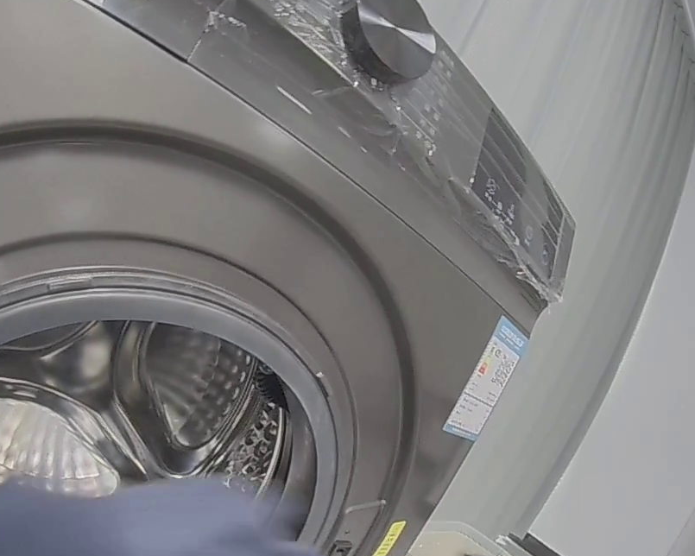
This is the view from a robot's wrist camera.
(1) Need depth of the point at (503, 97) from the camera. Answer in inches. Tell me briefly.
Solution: In this image, the depth of the point at (503, 97) is roughly 45.9 in.
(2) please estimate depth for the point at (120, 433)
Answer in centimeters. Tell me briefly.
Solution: Along the camera's viewing axis, the point at (120, 433) is 49.0 cm out.
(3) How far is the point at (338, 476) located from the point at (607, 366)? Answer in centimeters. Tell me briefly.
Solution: The point at (607, 366) lies at a distance from the point at (338, 476) of about 227.0 cm.
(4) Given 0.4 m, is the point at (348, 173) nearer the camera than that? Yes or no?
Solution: Yes
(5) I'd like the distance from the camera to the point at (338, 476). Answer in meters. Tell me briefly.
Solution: The estimated depth of the point at (338, 476) from the camera is 0.316 m.
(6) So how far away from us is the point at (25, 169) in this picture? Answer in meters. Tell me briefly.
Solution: Seen from the camera, the point at (25, 169) lies at a depth of 0.164 m.
